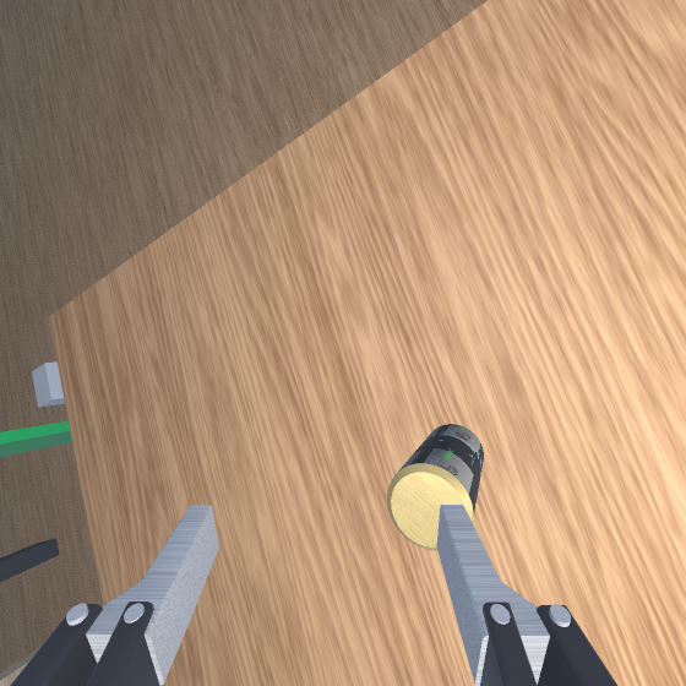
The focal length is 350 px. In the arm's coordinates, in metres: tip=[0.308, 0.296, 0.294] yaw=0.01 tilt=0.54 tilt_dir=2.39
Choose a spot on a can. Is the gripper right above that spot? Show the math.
Can: at (435, 483)
Spot straight below the gripper: (435, 416)
Offset right in the picture ≈ 0.023 m
Offset up in the picture ≈ -0.015 m
Picture right, in the arm's axes = (cos(yaw), sin(yaw)) = (cos(0.01), sin(0.01)) = (1.000, 0.010)
Picture up, in the arm's axes = (-sin(yaw), cos(yaw)) = (-0.010, 1.000)
Move = offset right × picture right + offset up × picture up = 0.023 × (1.000, 0.010) + (-0.015) × (-0.010, 1.000) = (0.023, -0.015) m
New position = tip + move = (0.308, 0.296) + (0.023, -0.015) = (0.331, 0.281) m
Distance to move = √(0.023² + (-0.015)²) = 0.027 m
Lined up (within 0.02 m)? 0.027 ≥ 0.02, so no
